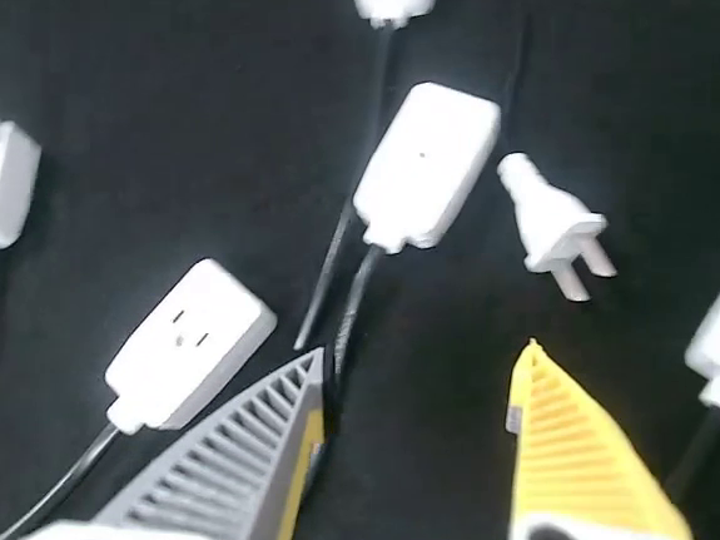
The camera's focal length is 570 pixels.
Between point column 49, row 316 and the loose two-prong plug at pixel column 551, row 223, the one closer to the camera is the loose two-prong plug at pixel column 551, row 223.
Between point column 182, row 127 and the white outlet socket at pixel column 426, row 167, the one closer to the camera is the white outlet socket at pixel column 426, row 167.
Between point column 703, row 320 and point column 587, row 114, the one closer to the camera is point column 703, row 320.
